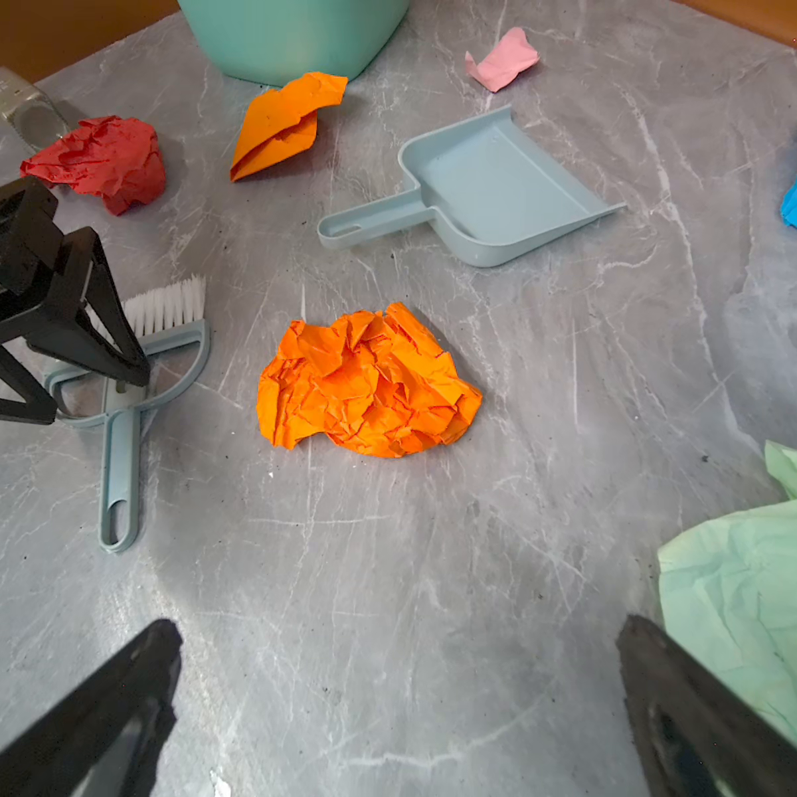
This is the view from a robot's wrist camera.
(1) If a box is put right beside the grey-blue dustpan near column 500, row 200 on its left-hand side in the picture, is it horizontally closer to the orange paper scrap near column 358, row 380 than the grey-blue dustpan near column 500, row 200 is?
Solution: yes
(2) In the camera's view, should the gripper head right or left to get from the orange paper scrap near column 358, row 380 to the grey-blue dustpan near column 500, row 200?
Solution: right
(3) Ranking the objects by how close they appear to the image's bottom edge, closest first, does the orange paper scrap near column 358, row 380 rank above the grey-blue dustpan near column 500, row 200?
Solution: yes
